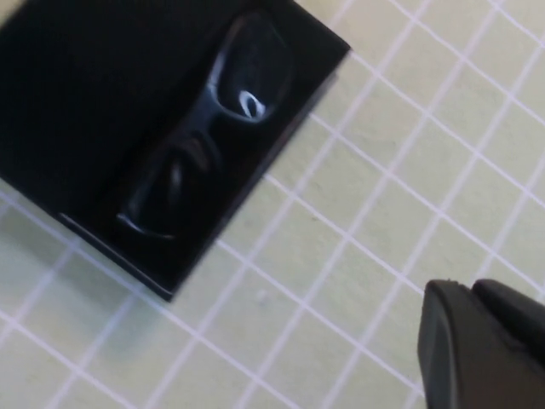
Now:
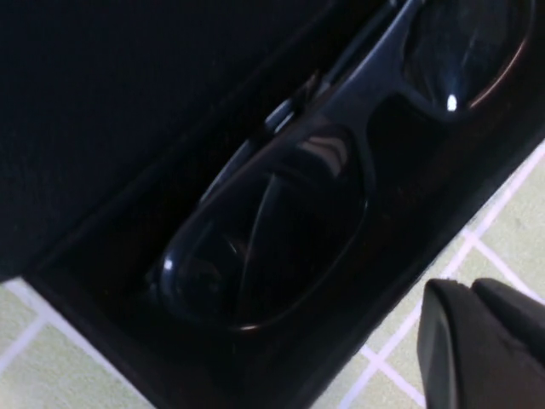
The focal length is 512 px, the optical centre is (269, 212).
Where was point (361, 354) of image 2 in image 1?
[239, 259]
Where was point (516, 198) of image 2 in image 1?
[319, 171]
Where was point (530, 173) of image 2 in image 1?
[325, 157]
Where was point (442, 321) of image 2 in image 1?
on the gripper
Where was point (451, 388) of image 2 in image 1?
on the gripper
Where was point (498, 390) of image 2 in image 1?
on the gripper
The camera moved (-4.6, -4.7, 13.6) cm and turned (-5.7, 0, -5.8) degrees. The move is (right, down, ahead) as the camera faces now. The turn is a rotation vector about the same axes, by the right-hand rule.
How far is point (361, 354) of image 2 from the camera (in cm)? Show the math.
Same point in image 1: (239, 259)
Lens distortion: small
Without the rotation = (239, 259) rotated by (5.7, 0, 5.8) degrees = (237, 205)
Disparity in y = 205 - 354 = -149 px
Pixels from centre = 205 - 212 = -7 px
Depth = (focal length · move down - pixels from centre · move ahead) / disparity = (512 · (-4.7) - (-7) · 13.6) / (-149) = (-2406.4 - (-95.2)) / (-149) = -2311.2 / (-149) = 15.5 cm
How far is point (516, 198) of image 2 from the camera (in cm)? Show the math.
Same point in image 1: (319, 171)
Lens distortion: small
Without the rotation = (319, 171) rotated by (5.7, 0, 5.8) degrees = (326, 125)
Disparity in x = 326 - 516 = -190 px
Pixels from centre = 326 - 269 = 57 px
Depth = (focal length · move right - pixels from centre · move ahead) / disparity = (512 · (-4.6) - 57 · 13.6) / (-190) = (-2355.2 - 775.2) / (-190) = -3130.4 / (-190) = 16.5 cm
